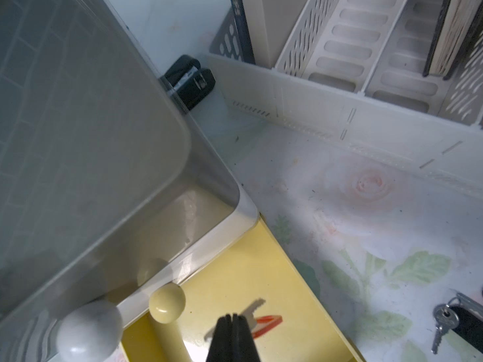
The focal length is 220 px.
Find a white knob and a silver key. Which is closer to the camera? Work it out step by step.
White knob: at (89, 330), depth ≈ 10.4 cm
Silver key: at (253, 307), depth ≈ 25.9 cm
Comparison: 10.4 < 25.9
Closer: white knob
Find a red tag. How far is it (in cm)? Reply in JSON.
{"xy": [266, 324], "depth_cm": 25.2}
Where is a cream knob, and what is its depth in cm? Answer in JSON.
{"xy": [166, 303], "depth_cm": 17.1}
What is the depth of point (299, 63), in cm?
27.1
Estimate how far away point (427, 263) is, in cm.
22.7
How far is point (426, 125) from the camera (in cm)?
17.6
